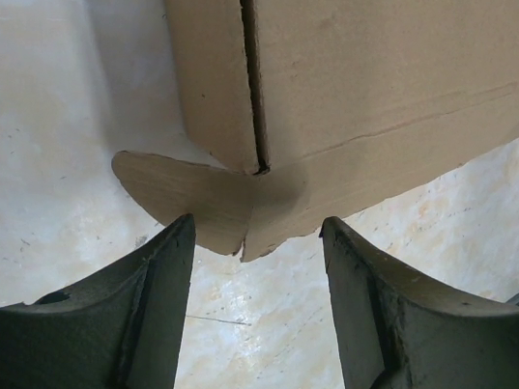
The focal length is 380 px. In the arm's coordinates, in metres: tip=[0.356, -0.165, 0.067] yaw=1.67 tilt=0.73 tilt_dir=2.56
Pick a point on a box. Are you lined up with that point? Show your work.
Box: pixel (347, 71)
Where the gripper would land if lowered vertically: (263, 226)
Offset right in the picture ≈ 0.025 m
Offset up in the picture ≈ 0.059 m
Picture right, in the arm's axes = (cos(yaw), sin(yaw)) = (cos(1.67), sin(1.67)) = (-0.099, 0.995)
Picture up, in the arm's axes = (-sin(yaw), cos(yaw)) = (-0.995, -0.099)
Move = offset right × picture right + offset up × picture up = 0.025 × (-0.099, 0.995) + 0.059 × (-0.995, -0.099) = (-0.061, 0.019) m
Target = tip + move = (0.356, -0.165) + (-0.061, 0.019) = (0.295, -0.146) m
Distance to move = √((-0.061)² + 0.019²) = 0.064 m
Lined up (within 0.02 m)? 0.064 ≥ 0.02, so no
